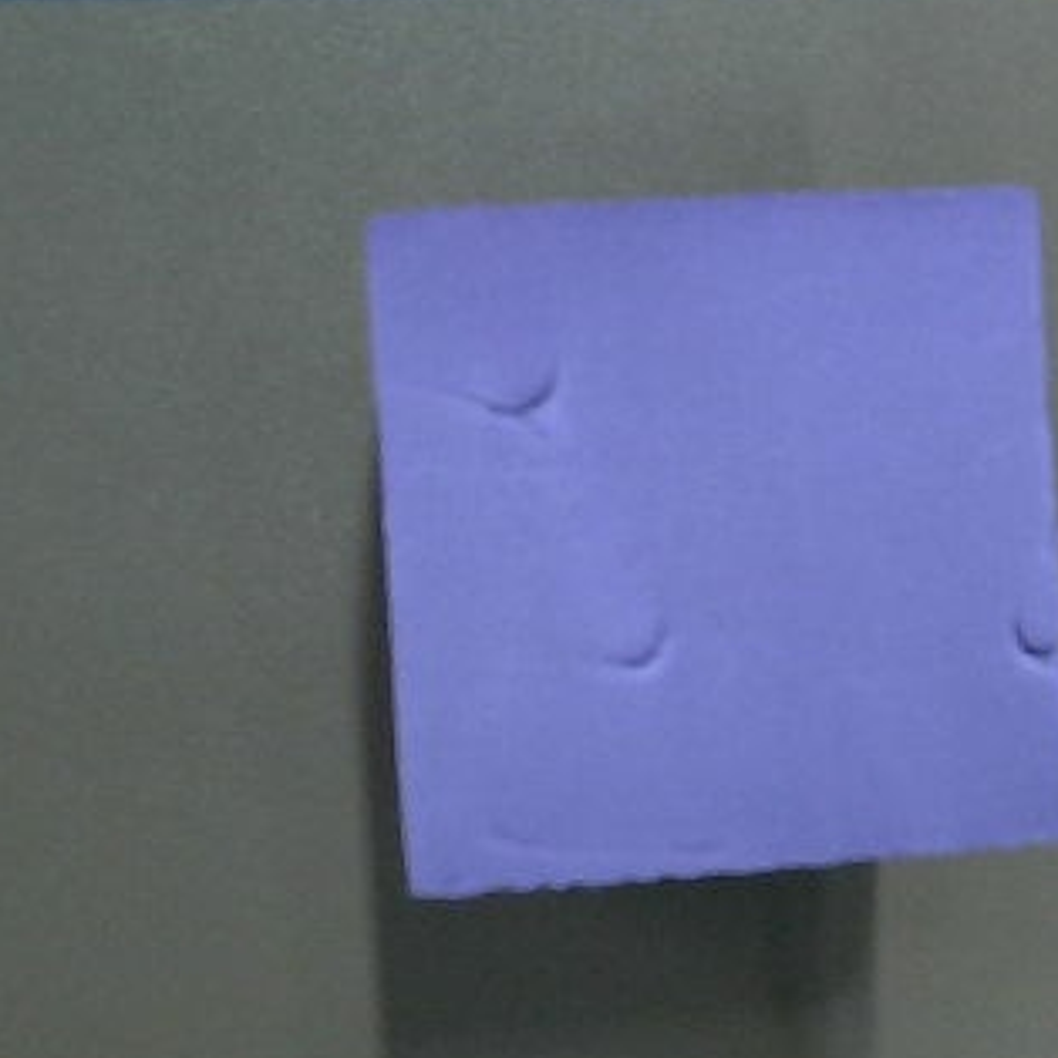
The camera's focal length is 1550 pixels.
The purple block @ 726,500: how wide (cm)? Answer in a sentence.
From the image, the width of the purple block @ 726,500 is estimated at 6.0 cm.

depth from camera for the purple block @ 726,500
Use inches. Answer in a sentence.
In this image, the depth of the purple block @ 726,500 is roughly 5.4 in.

